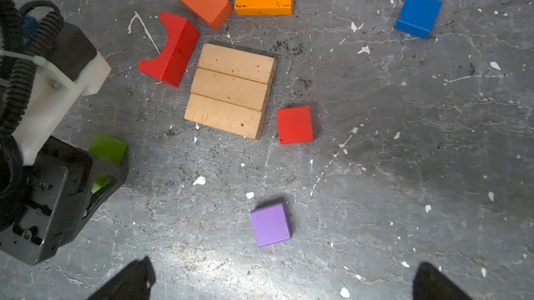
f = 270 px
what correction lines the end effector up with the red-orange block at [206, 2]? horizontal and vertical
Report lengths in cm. 7.4 centimetres left and 6.5 centimetres up.
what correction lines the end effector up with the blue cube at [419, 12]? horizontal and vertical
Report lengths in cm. 12.5 centimetres right and 6.1 centimetres up.
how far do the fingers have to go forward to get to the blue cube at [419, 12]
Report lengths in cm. 19.1 centimetres ahead.
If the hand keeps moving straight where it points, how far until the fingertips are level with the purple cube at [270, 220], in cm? 11.0 centimetres from the fingertips.
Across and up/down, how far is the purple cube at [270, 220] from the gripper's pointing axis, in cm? You'd move 0.8 centimetres left and 9.0 centimetres down.
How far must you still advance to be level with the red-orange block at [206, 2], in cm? 23.6 centimetres in the pointing direction.
